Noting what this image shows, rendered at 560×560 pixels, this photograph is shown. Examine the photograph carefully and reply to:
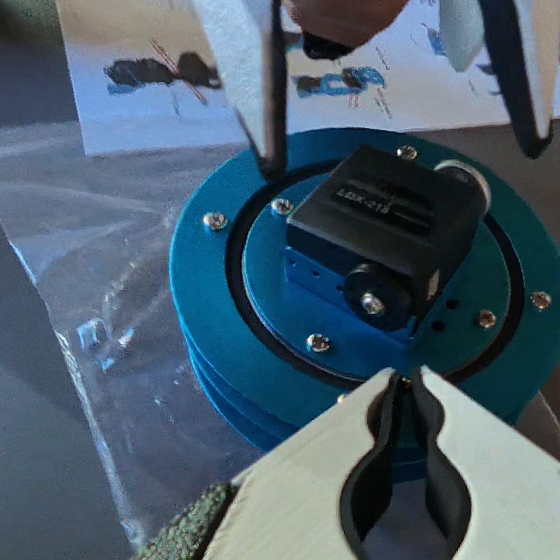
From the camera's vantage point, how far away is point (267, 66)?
0.14 meters

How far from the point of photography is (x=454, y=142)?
334mm

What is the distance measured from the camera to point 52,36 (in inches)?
14.72

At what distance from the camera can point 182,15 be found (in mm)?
391

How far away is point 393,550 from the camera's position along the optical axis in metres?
0.19

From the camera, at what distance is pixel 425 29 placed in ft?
1.31

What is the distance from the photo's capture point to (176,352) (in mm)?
245

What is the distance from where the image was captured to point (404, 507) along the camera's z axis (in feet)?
0.65
